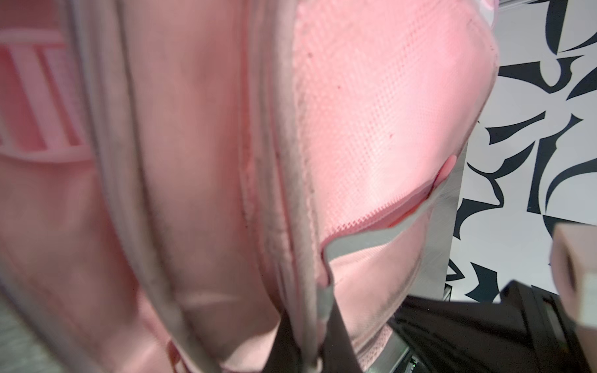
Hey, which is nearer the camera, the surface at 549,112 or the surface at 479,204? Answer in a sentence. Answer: In the comparison between the surface at 549,112 and the surface at 479,204, the closer to the camera is the surface at 549,112.
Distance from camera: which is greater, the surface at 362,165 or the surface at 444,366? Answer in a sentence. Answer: Checking the surface at 362,165 against the surface at 444,366, the farther from the camera turns out to be the surface at 444,366.
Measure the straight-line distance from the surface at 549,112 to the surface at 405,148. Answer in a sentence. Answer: The actual distance between the surface at 549,112 and the surface at 405,148 is close to 0.661 metres.
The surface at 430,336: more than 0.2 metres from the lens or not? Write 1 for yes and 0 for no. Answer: 0
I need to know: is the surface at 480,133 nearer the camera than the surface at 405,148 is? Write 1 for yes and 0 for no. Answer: 0
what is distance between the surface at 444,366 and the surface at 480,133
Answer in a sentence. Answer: From the surface at 444,366 to the surface at 480,133 it is 0.633 metres.
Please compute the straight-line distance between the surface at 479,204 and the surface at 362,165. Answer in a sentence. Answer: The surface at 362,165 lies at a distance from the surface at 479,204 of about 0.698 metres.
